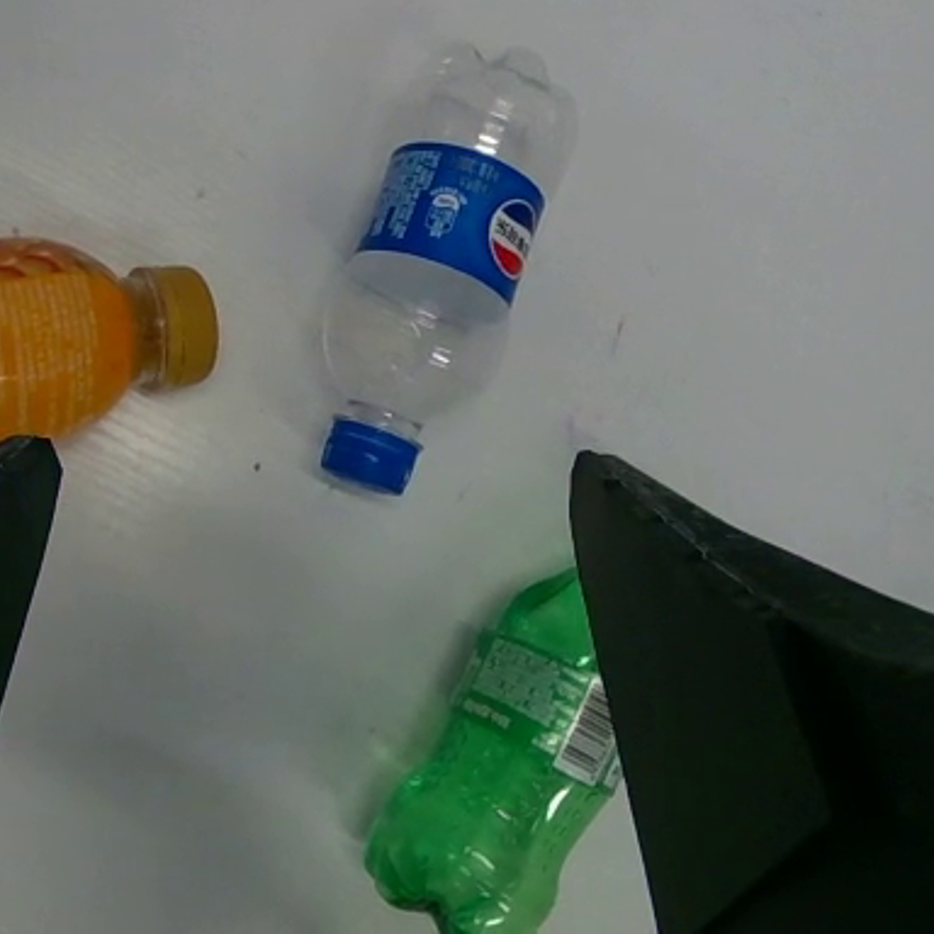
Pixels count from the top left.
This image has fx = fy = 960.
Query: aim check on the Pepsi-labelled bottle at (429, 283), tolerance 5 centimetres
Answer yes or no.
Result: No.
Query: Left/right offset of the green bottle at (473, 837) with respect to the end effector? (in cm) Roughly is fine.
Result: 5 to the right
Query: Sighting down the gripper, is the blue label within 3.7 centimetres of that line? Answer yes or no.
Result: No.
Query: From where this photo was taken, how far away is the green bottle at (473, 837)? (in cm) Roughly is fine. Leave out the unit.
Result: 30
